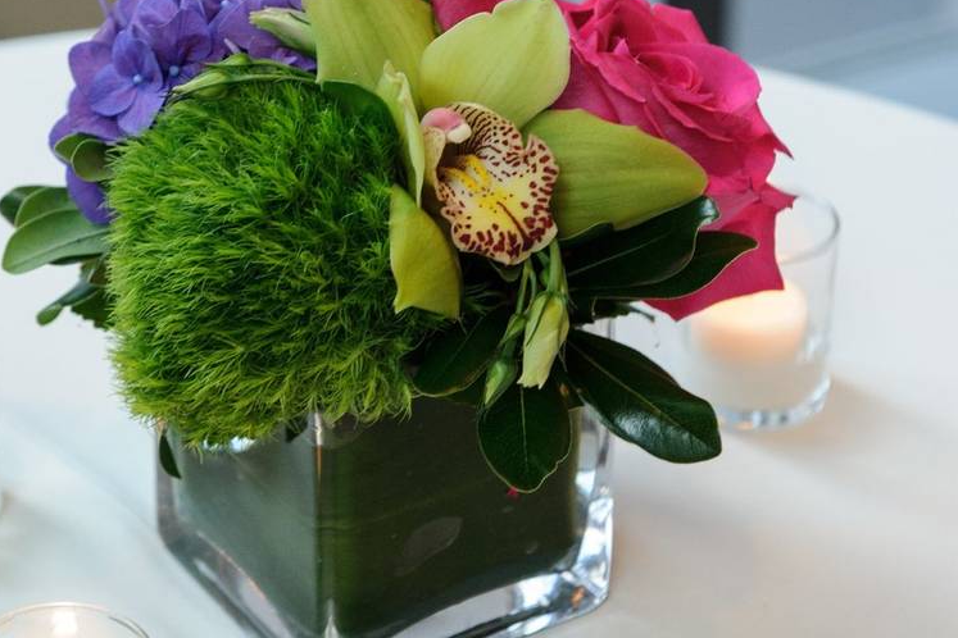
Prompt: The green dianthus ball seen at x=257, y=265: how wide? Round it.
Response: 4 inches

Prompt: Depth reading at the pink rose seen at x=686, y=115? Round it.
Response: 30 inches

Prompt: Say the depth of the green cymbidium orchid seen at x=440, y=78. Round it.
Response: 30 inches

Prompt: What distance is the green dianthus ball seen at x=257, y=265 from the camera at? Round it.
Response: 29 inches

